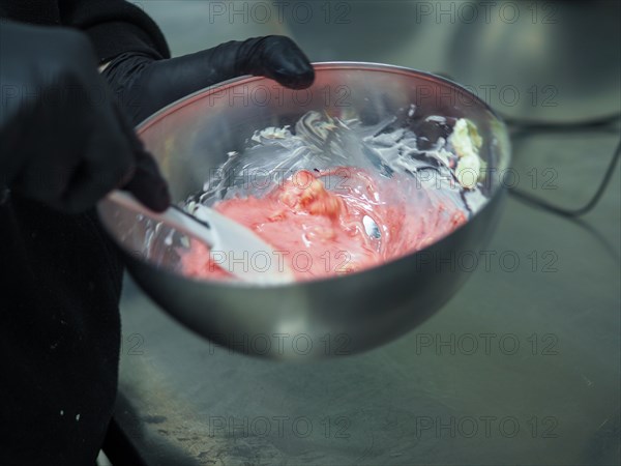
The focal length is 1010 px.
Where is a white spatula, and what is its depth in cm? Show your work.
Location: (219, 241)
Edge pixels: (112, 192), (292, 277)
Apparent size = √((292 - 112)² + (277 - 192)²) = 199 px
Actual size ≈ 11.7 cm
Depth = focal length × actual size / apparent size = 1010 × 11.7 / 199 = 59.4 cm
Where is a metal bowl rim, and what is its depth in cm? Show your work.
Location: (318, 67)
Edge pixels: (113, 235), (501, 120)
Apparent size = √((501 - 113)² + (235 - 120)²) = 405 px
Actual size ≈ 25.2 cm
Depth = focal length × actual size / apparent size = 1010 × 25.2 / 405 = 62.8 cm
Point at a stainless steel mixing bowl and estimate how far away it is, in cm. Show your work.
Location: (326, 298)
Edge pixels: (127, 255), (503, 171)
Apparent size = √((503 - 127)² + (255 - 171)²) = 385 px
Actual size ≈ 21.0 cm
Depth = focal length × actual size / apparent size = 1010 × 21.0 / 385 = 55.1 cm
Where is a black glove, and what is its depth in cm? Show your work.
Location: (202, 73)
Edge pixels: (111, 85), (305, 56)
Apparent size = √((305 - 111)² + (85 - 56)²) = 196 px
Actual size ≈ 14.2 cm
Depth = focal length × actual size / apparent size = 1010 × 14.2 / 196 = 73.2 cm
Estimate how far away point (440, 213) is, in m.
0.647
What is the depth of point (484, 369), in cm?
81.0
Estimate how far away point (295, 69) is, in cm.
64.1
